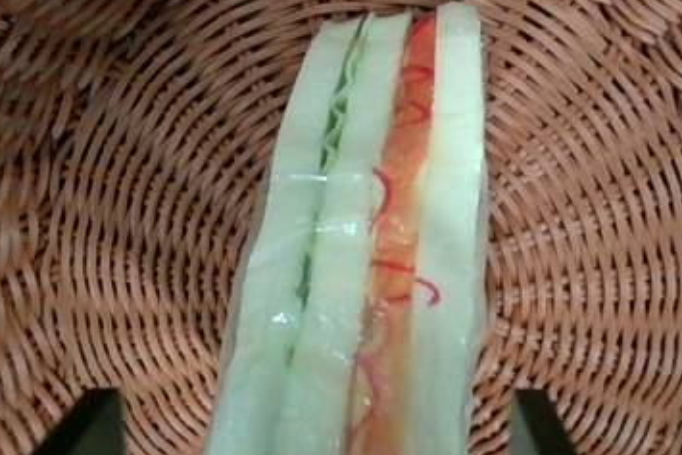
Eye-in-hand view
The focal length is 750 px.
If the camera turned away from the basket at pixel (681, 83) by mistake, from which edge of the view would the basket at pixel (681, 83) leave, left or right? right
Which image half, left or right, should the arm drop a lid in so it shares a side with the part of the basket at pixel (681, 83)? right
